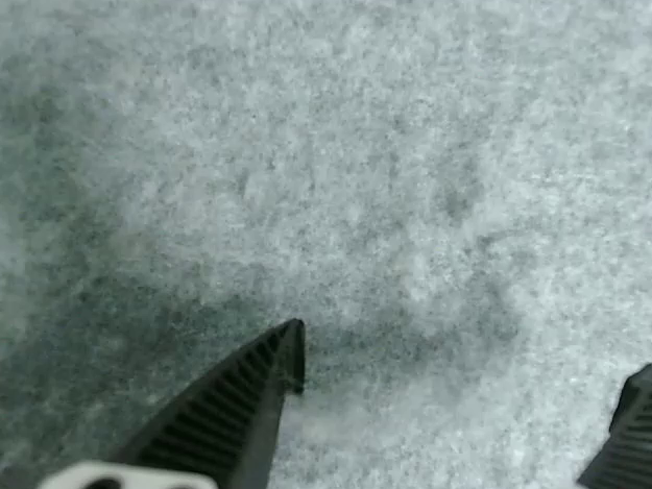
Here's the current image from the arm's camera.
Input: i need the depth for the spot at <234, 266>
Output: It's 5.3 inches away.
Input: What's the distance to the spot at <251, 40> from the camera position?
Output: The camera is 5.8 inches from the spot at <251, 40>.
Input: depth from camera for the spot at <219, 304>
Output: Estimated at 5.2 inches.
